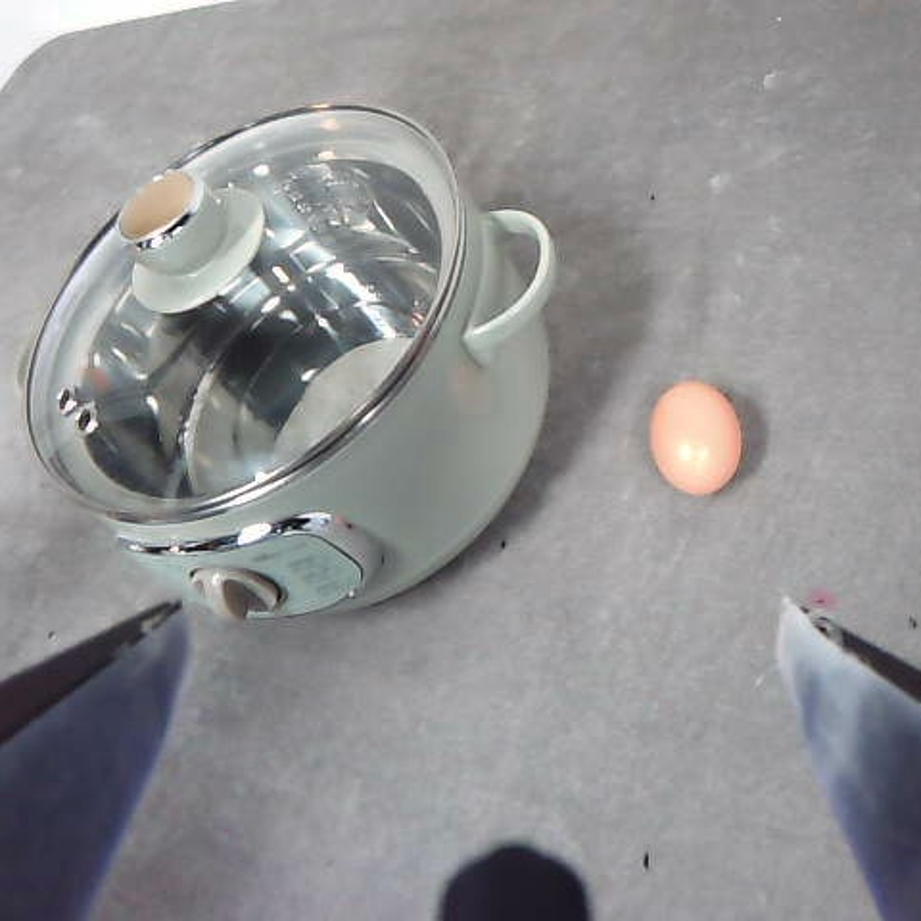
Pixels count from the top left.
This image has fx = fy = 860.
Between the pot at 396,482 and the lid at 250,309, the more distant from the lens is the lid.
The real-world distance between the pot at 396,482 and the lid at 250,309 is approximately 18.6 centimeters.
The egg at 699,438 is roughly 4.3 centimeters across.
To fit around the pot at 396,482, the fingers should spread 21.7 centimeters.
